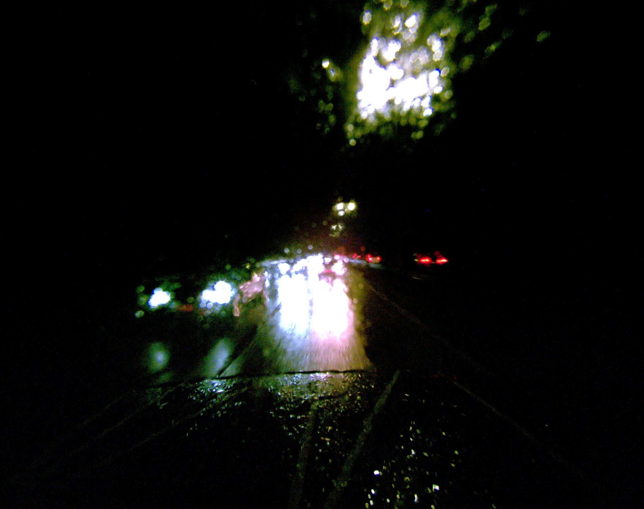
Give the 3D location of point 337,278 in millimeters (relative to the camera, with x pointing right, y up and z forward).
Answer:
(1010, -1528, 15801)

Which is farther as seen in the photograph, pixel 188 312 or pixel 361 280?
pixel 361 280

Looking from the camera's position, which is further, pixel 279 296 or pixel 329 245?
pixel 329 245

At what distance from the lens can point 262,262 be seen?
1946 inches

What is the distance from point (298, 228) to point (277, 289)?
5378 centimetres

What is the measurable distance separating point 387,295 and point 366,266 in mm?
10694

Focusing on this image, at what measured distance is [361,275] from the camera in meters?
16.3

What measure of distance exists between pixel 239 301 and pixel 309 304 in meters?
2.48

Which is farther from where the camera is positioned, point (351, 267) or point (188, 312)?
point (351, 267)

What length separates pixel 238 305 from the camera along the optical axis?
5.93 meters

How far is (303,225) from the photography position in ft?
209

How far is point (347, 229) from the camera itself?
135 feet

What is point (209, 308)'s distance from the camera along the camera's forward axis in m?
5.23

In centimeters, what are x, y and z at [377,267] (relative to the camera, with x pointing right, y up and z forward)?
(376, -75, 1583)

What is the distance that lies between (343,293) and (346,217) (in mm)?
32894

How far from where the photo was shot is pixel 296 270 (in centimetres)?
2021

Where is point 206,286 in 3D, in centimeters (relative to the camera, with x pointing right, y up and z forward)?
(-272, -69, 527)

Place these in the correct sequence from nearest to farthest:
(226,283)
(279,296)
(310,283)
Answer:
(226,283), (279,296), (310,283)

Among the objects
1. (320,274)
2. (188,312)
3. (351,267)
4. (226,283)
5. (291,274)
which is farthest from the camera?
(351,267)

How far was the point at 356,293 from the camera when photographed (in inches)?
370

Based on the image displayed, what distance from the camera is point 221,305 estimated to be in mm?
5307

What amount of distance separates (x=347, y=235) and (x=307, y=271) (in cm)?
1914

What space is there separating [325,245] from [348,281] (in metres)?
3.75
